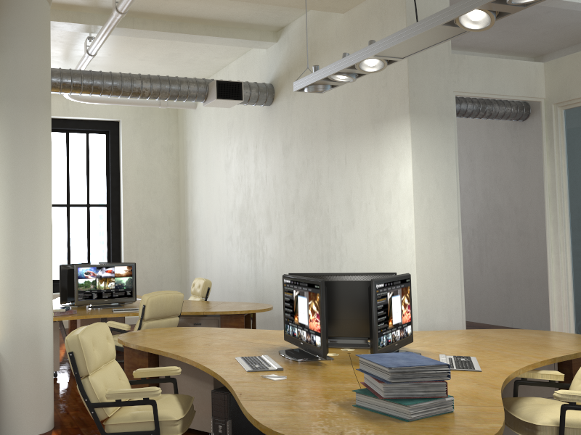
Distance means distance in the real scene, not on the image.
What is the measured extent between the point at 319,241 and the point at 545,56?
5.54m

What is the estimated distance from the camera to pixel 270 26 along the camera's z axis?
8717 mm

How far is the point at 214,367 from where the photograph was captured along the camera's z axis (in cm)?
412

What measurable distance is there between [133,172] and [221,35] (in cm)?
446

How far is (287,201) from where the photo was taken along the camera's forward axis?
8755mm

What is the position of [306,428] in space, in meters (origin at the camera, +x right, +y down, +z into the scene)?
(0.06, 0.91, 2.83)

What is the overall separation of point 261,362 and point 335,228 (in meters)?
3.66

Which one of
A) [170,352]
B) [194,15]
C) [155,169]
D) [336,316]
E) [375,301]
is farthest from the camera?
[155,169]

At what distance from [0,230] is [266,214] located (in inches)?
187

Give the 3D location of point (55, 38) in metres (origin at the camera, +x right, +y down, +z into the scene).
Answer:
(-3.24, -2.51, 8.54)

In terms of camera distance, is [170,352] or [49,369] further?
[49,369]

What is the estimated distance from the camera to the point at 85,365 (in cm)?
379

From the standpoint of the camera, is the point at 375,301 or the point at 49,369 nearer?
the point at 375,301

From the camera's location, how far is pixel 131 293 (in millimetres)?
8125

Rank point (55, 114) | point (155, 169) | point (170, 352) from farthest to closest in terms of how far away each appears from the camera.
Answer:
point (155, 169), point (55, 114), point (170, 352)

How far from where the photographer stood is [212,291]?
11111mm

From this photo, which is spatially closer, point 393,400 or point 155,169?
point 393,400

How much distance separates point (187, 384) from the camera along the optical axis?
16.7ft

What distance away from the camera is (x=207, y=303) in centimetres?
844

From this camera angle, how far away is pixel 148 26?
26.5 ft

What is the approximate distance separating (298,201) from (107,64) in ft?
13.3

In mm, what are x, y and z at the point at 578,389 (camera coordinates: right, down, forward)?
(1752, 1066, 4345)

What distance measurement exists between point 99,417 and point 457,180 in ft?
14.6
